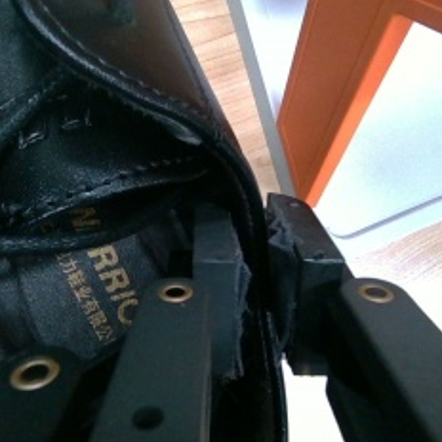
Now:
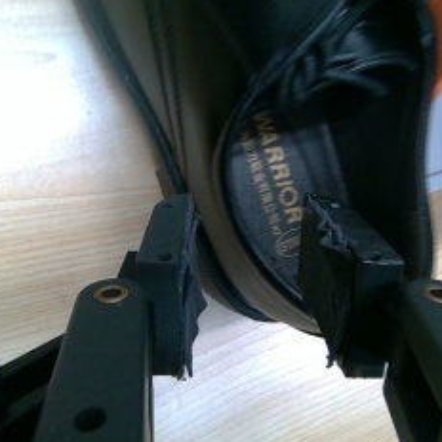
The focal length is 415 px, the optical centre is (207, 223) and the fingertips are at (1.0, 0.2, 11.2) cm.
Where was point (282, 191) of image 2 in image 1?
[122, 306]
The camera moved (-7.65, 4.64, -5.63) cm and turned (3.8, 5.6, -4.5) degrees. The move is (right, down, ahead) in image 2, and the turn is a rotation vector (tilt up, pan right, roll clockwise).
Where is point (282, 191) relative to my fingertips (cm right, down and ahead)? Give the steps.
Match in image 1: (122, 306)
Lens distortion: small
With the camera's turn undone = (122, 306) rotated by (-3.8, -5.6, 4.5) degrees = (69, 329)
Shift in x = 69 − 282 = -213 px
Pixels from centre = 69 − 207 = -138 px
Depth = (focal length × move right − pixels from centre × move ahead) / shift = (415 × (-7.65) − (-138) × (-5.63)) / (-213) = (-3174.75 − 776.94) / (-213) = -3951.69 / (-213) = 18.6 cm
Right of the camera = (x − centre x) × depth / focal length = (282 − 207) × 18.6 / 415 = 3.4 cm
Down from the camera = (y − centre y) × depth / focal length = (191 − 223) × 18.6 / 415 = -1.4 cm
Offset = (right, down, depth) − fingertips = (3.4, -1.4, 18.6) − (1.0, 0.2, 11.2) = (2.4, -1.6, 7.4) cm
Would the fingertips close on that exact spot? no
